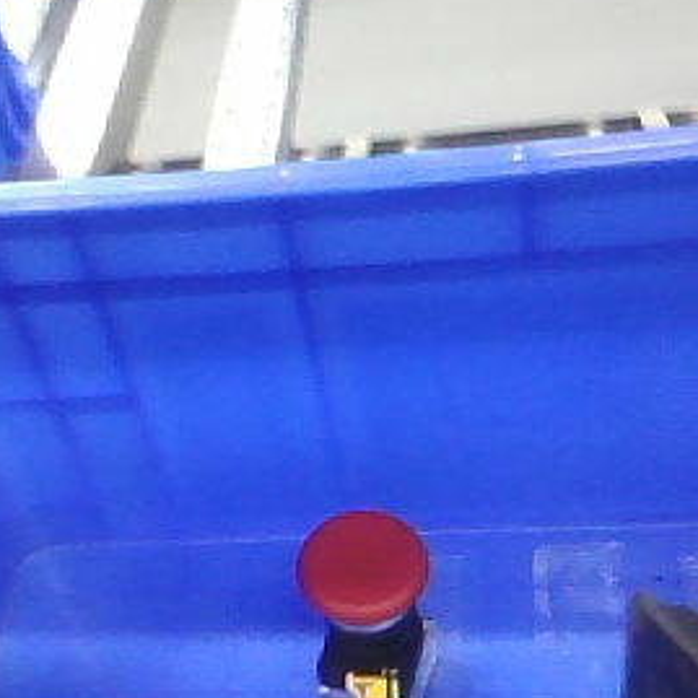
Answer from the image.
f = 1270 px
Q1. Compared to 7 centimetres, is the red button wider?
A1. no

